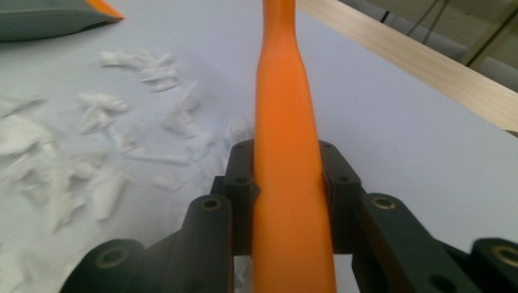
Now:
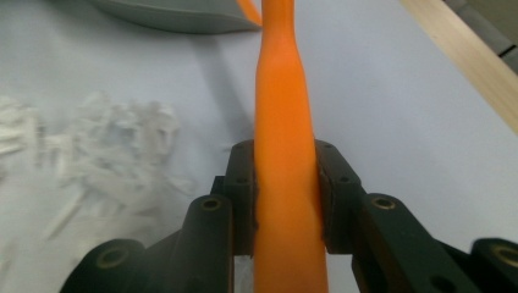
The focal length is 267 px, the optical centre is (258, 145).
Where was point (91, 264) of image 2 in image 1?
on the gripper
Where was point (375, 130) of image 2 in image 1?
[236, 64]
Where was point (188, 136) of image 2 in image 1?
[60, 112]
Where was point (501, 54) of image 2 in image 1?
[381, 21]
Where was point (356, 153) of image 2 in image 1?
[222, 83]
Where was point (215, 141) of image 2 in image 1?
[88, 109]
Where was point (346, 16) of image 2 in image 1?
out of view
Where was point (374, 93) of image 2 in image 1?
[230, 40]
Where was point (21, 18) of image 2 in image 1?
out of view
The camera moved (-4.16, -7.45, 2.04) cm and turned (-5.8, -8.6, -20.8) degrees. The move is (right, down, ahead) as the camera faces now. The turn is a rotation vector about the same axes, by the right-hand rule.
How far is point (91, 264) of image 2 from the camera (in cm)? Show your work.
Same point in image 1: it moves with the camera, so can't triangulate
Depth by eye ≈ 5.5 cm
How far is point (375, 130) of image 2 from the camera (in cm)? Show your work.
Same point in image 1: (236, 64)
Lens distortion: small
With the camera's turn undone = (236, 64) rotated by (5.8, 8.6, 20.8) degrees = (312, 38)
Shift in y = 38 - 130 = -92 px
Pixels from centre = 38 - 145 = -107 px
Depth = (focal length * move down - pixels from centre * move ahead) / shift = (267 * (-7.45) - (-107) * 2.04) / (-92) = (-1989.15 - (-218.28)) / (-92) = -1770.87 / (-92) = 19.2 cm
